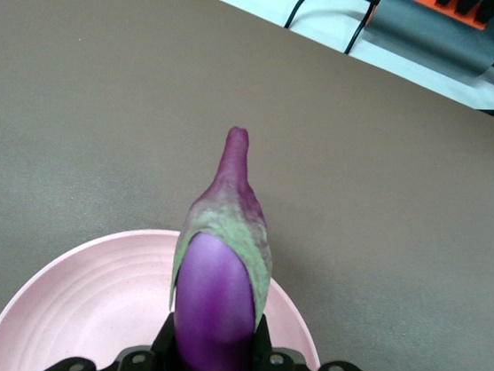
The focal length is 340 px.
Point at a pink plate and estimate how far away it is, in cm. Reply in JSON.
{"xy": [96, 303], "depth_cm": 21.5}
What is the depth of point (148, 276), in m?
0.219
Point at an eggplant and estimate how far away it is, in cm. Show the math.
Location: (222, 270)
Opposite edges: (172, 274), (268, 282)
Apparent size = √((268 - 172)² + (282 - 274)²) = 96 px
Real size ≈ 3.6 cm
Depth = focal length × real size / apparent size = 340 × 3.6 / 96 = 12.8 cm
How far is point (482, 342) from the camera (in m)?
0.235
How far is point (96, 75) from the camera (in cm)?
24.0
